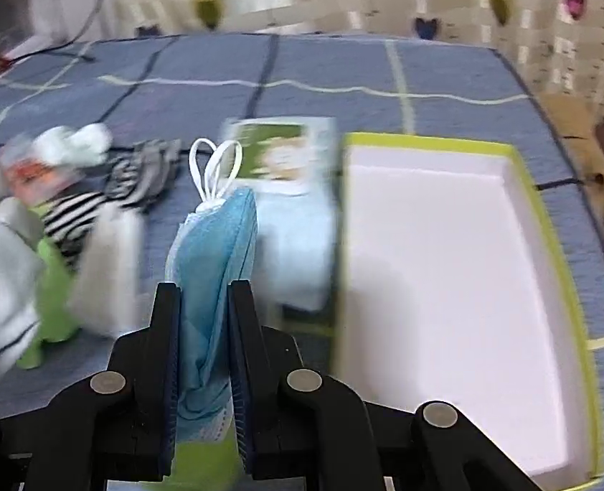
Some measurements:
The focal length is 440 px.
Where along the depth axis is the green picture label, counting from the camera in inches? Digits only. 10.8
